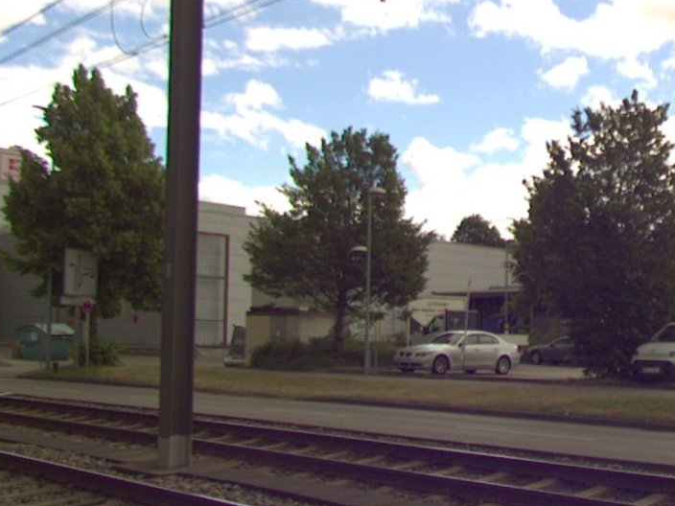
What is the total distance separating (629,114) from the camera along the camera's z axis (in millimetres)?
26651

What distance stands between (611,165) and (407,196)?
40.2ft

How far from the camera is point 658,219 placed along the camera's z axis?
84.0 ft

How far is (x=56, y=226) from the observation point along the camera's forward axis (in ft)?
140

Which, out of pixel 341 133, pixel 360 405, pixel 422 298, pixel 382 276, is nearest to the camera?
pixel 360 405

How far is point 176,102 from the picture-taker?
33.8 ft

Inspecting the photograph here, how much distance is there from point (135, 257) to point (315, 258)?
28.7ft

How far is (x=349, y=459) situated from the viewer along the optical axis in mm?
11535

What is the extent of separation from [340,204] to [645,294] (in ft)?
43.4

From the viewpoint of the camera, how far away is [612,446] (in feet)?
43.8

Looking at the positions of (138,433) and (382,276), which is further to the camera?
(382,276)

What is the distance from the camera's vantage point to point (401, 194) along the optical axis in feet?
121

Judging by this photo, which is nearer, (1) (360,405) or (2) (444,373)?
(1) (360,405)

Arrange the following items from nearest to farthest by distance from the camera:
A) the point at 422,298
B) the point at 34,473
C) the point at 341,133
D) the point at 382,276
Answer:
the point at 34,473 < the point at 382,276 < the point at 341,133 < the point at 422,298

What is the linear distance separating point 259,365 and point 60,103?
13.0 metres

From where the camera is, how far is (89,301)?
39822 mm

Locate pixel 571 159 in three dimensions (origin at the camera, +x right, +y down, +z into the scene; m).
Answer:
(6.62, -2.60, 26.59)

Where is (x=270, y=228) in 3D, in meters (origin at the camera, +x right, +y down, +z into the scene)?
(-2.44, -0.91, 38.45)

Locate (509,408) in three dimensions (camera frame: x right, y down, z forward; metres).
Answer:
(3.71, 3.27, 20.35)

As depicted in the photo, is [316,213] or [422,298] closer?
[316,213]

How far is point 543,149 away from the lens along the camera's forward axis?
26.7 metres

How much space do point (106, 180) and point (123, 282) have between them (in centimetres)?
419

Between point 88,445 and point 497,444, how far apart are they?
17.6 feet
